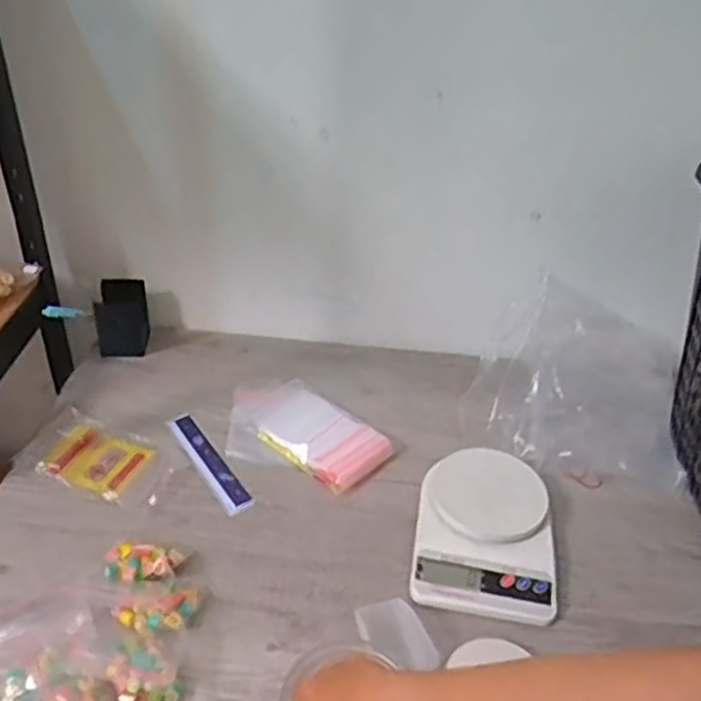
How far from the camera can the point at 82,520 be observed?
2.222 feet

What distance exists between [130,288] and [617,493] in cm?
64.0

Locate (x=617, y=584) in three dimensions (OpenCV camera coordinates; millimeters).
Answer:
(254, 223, 659)

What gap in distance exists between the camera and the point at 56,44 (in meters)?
0.748

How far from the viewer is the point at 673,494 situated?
30.25 inches

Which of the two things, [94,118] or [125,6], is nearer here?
[125,6]

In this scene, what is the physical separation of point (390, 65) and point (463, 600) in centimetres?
55.0

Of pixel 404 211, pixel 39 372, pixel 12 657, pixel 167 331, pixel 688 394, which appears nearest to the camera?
pixel 12 657

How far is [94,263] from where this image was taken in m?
0.908

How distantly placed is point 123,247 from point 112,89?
7.95 inches

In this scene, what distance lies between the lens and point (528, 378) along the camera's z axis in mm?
832

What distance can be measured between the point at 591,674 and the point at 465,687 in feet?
0.222

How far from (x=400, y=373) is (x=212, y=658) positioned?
432 mm

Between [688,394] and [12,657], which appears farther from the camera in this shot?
[688,394]

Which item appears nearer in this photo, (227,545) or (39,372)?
(227,545)

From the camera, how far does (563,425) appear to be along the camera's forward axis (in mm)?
798

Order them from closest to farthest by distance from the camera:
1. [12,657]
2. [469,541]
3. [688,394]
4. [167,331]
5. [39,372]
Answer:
[12,657]
[469,541]
[688,394]
[167,331]
[39,372]

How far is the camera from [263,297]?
0.945m

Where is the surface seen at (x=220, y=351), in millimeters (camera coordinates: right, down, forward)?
(-168, 1, 895)

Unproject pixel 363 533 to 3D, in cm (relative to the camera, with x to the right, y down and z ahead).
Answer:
(1.3, 18.0, 68.0)

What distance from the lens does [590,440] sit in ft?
2.598

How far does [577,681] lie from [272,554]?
36.1 centimetres

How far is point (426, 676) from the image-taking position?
0.395m
